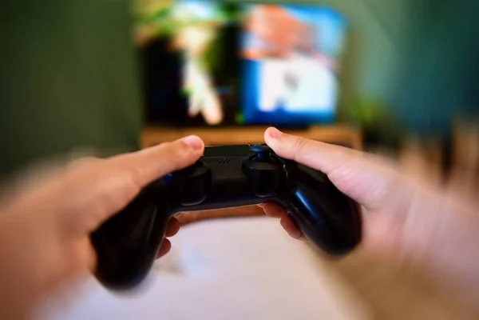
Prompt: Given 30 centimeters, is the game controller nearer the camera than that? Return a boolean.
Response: False

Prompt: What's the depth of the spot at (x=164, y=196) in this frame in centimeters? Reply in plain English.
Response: Approximately 35.5 centimeters.

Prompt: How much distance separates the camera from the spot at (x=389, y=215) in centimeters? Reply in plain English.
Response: Estimated at 38.7 centimeters.

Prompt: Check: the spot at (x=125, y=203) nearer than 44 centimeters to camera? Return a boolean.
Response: True

